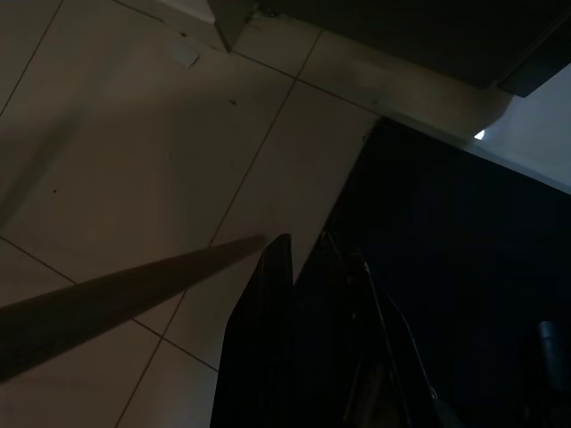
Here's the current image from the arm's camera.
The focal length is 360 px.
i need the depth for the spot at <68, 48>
35.0 inches
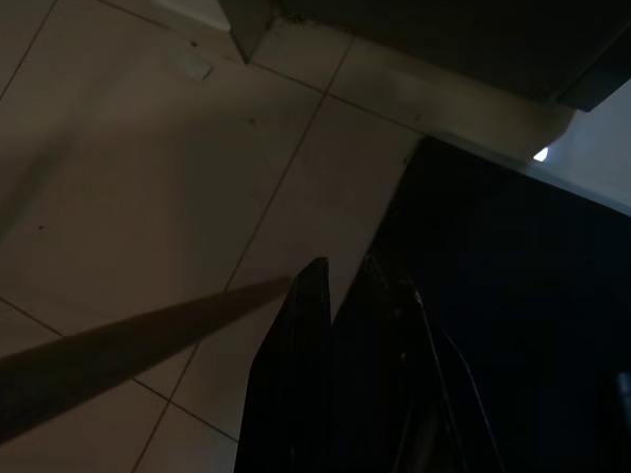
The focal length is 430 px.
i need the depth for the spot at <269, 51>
33.5 inches
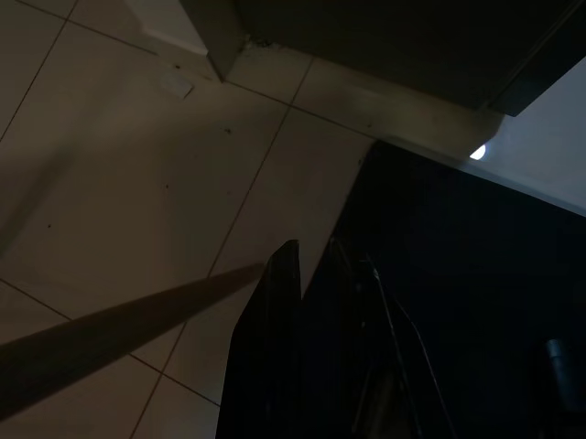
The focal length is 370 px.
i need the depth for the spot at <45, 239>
33.6 inches
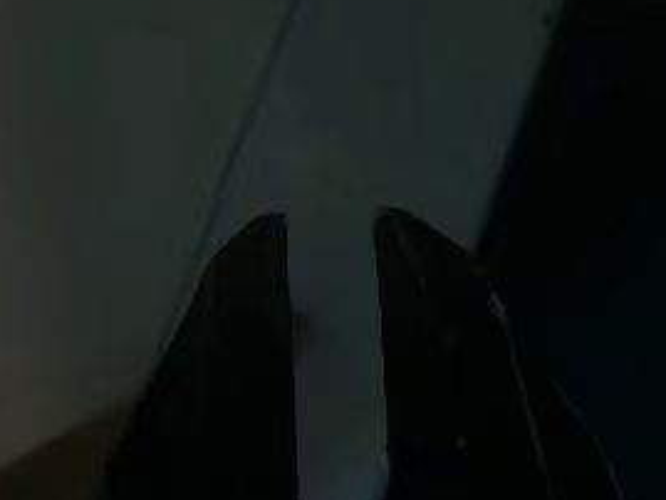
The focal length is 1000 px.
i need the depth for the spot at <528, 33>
30.9 inches
